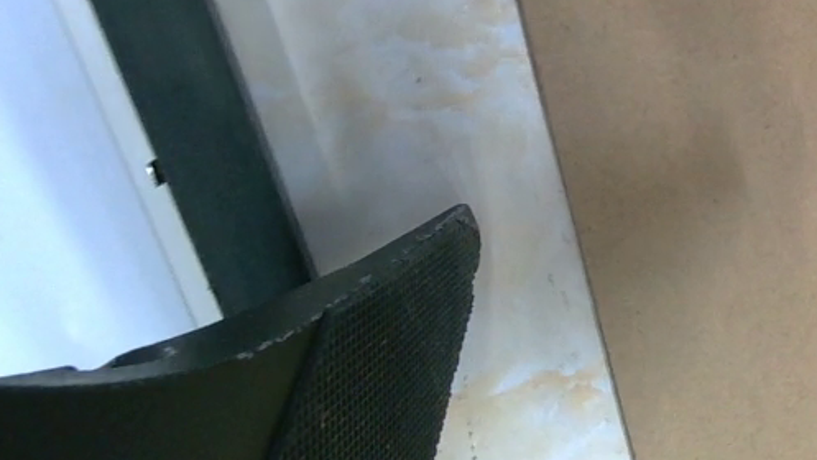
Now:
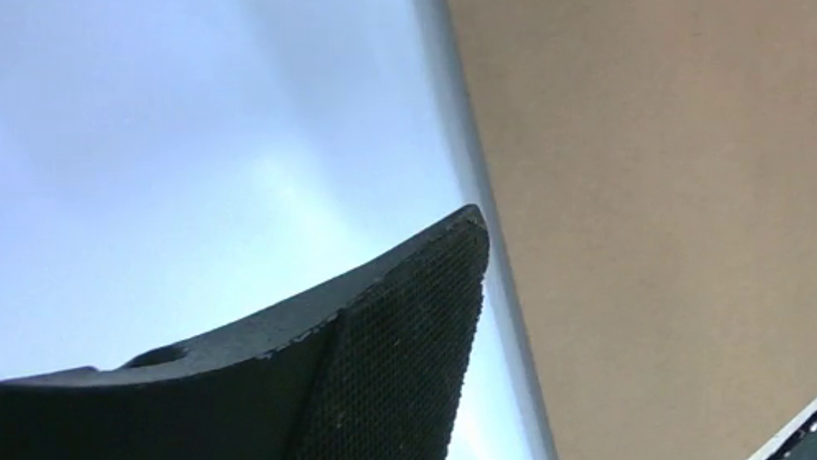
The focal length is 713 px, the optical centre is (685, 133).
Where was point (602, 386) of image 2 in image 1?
out of view
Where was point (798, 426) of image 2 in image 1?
out of view
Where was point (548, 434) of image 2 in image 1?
out of view
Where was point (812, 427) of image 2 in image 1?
out of view
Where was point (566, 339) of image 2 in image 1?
out of view
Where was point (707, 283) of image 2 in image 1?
out of view
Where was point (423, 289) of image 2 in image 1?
on the gripper
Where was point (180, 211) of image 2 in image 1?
out of view
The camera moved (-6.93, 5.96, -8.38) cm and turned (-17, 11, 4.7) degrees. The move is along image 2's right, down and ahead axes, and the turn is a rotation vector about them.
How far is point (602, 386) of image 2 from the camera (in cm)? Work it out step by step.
In image 1: out of view, so can't triangulate
Estimated depth ≈ 27.9 cm
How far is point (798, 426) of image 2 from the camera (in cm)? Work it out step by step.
In image 1: out of view, so can't triangulate
Estimated depth ≈ 39.1 cm
